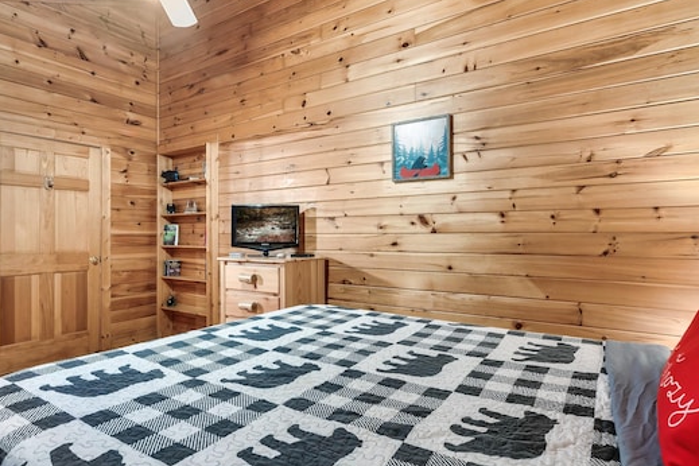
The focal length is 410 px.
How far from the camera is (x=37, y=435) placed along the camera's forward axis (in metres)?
0.79

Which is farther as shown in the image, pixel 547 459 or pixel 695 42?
pixel 695 42

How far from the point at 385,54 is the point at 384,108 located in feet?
1.26

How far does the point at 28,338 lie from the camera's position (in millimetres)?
3270

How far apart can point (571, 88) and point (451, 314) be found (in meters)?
1.50

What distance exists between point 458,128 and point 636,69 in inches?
36.8

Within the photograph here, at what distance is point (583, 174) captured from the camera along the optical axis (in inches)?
91.7

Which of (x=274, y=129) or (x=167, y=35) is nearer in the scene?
(x=274, y=129)

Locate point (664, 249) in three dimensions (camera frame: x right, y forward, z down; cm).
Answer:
(161, 214, 9)

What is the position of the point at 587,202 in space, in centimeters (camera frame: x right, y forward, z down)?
(132, 232, -16)

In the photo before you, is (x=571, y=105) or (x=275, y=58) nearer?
(x=571, y=105)

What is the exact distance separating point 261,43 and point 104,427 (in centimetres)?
349

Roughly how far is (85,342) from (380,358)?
11.4ft

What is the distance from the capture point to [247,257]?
10.1 ft

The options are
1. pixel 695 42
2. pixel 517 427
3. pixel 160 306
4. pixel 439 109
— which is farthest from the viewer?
pixel 160 306

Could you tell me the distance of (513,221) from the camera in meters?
2.52

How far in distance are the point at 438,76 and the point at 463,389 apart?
2.22 m

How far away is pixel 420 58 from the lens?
2832 millimetres

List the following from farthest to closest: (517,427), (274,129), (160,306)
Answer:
1. (160,306)
2. (274,129)
3. (517,427)

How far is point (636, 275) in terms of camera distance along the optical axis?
2.21m

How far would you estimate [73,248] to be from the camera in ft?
11.7

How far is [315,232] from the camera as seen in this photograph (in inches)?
130

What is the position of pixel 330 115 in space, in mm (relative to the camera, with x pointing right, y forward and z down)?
(-153, 3210, -915)
